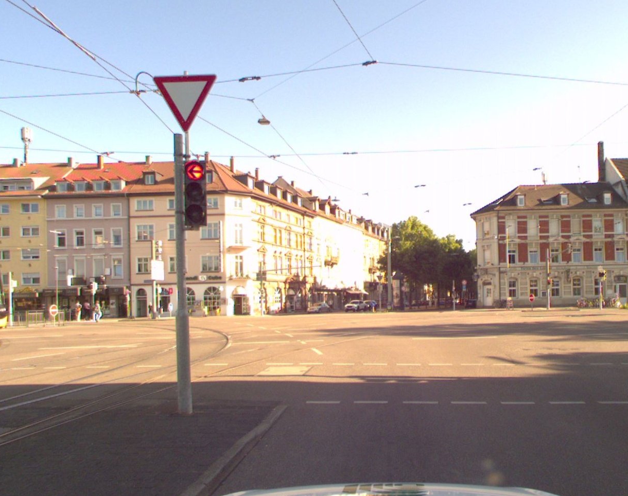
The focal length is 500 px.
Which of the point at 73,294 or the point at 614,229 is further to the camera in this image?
the point at 73,294

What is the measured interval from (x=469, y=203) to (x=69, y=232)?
5377 centimetres

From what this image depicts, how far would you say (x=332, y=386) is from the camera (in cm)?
804

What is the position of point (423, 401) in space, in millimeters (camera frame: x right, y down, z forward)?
(1537, 2110, 6649)

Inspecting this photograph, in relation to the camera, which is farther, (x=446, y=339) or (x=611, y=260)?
(x=611, y=260)

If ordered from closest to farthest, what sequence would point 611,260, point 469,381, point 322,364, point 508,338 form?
point 469,381
point 322,364
point 508,338
point 611,260

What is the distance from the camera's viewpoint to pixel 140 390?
26.9 ft

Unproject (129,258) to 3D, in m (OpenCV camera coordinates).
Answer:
(-20.93, 1.39, 61.63)

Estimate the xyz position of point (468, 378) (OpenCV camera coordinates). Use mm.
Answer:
(2768, 2284, 8431)

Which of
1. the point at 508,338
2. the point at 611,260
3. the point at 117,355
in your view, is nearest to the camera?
the point at 117,355

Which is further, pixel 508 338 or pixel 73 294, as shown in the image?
pixel 73 294

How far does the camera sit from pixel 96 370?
10940 millimetres

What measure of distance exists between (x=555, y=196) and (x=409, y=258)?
765 inches

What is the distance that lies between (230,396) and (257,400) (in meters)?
0.51

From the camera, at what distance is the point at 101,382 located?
30.3ft

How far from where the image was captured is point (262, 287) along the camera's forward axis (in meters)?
59.6

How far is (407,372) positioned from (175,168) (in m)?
5.52

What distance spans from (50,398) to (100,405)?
4.03ft

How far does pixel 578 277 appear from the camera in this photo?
54.0 metres

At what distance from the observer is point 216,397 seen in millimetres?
7388

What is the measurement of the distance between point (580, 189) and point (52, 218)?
6278cm

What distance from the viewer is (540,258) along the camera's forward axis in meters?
54.6

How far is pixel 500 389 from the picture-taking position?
24.4 feet
